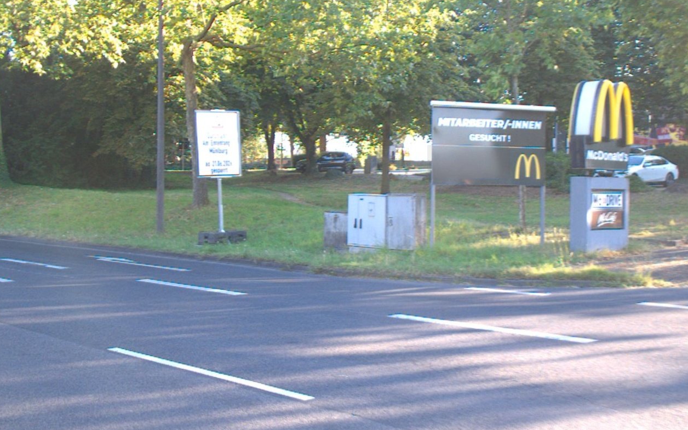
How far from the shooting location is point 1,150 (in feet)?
136

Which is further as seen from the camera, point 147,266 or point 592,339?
point 147,266

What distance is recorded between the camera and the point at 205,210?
1136 inches

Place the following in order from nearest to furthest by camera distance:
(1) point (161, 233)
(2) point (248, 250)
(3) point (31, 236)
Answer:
(2) point (248, 250) < (1) point (161, 233) < (3) point (31, 236)

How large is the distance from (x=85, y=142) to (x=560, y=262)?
115 ft

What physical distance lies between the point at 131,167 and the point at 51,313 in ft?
133

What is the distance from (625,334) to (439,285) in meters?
5.78

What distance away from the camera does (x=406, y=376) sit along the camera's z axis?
24.5 ft

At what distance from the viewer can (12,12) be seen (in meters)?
32.4

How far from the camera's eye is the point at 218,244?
824 inches

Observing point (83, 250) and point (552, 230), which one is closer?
point (552, 230)

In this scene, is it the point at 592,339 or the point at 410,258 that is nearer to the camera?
the point at 592,339

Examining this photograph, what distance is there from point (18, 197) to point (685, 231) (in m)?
29.6

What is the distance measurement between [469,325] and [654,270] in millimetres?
6754

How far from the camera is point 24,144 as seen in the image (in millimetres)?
43509

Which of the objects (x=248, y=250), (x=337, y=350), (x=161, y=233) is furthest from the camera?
(x=161, y=233)

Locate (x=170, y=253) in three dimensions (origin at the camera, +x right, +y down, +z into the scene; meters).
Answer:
(-4.20, 0.89, 21.41)

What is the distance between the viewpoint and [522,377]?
737cm

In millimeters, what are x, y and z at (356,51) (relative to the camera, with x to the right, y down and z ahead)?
(378, -4892, 27607)

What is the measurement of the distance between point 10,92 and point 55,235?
20.4 m

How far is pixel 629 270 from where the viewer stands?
1576 cm

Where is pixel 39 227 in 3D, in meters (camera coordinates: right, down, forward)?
(-10.42, 0.41, 30.35)

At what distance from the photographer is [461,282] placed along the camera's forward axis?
15473mm
